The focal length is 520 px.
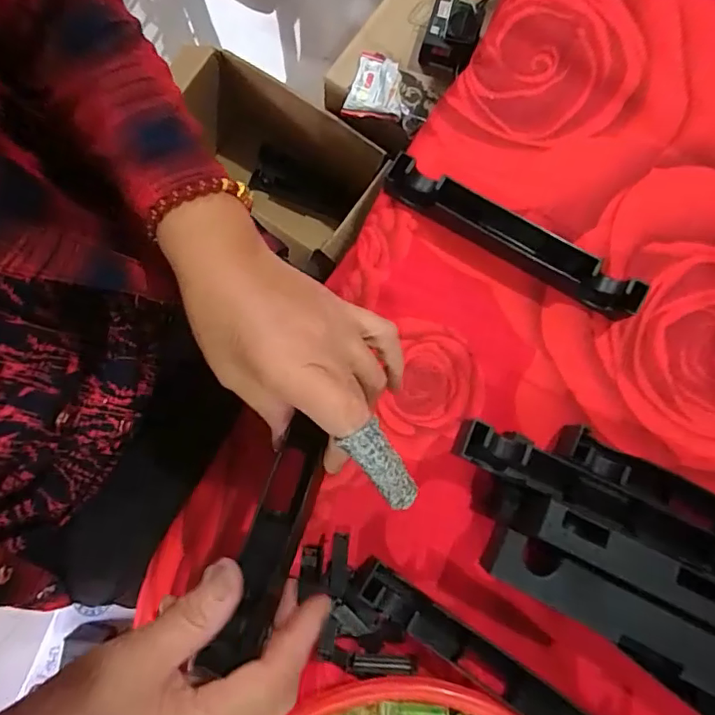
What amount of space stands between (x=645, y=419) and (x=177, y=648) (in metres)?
0.33

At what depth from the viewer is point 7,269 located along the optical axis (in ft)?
0.68

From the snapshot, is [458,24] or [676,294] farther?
[458,24]

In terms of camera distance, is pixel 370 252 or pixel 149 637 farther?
pixel 370 252

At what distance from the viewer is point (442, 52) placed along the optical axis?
71.2 centimetres

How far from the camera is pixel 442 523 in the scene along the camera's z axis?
36.9 cm

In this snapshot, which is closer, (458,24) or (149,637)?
(149,637)

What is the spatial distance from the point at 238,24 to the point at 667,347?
5.965 ft

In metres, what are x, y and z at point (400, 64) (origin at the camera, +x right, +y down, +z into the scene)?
(0.062, -0.432, 0.739)

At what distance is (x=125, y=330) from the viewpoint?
35.6 centimetres

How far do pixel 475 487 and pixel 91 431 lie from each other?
0.27 metres

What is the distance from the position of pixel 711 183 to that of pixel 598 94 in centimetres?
11.0

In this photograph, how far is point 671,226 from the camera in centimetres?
40.3

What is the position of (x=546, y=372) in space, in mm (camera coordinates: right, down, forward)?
(134, 9, 381)

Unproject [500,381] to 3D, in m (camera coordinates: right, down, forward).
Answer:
(0.100, 0.015, 0.377)

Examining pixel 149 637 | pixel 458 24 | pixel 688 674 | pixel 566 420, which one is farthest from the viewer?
pixel 458 24

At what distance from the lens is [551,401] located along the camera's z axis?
14.87 inches

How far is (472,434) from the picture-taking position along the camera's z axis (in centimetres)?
32.4

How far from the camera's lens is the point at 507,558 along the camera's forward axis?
321mm

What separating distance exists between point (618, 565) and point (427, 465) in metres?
0.12

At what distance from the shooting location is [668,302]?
1.281 ft

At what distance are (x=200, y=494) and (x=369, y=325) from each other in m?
0.19

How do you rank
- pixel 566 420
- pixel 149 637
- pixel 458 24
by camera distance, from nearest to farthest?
pixel 149 637, pixel 566 420, pixel 458 24
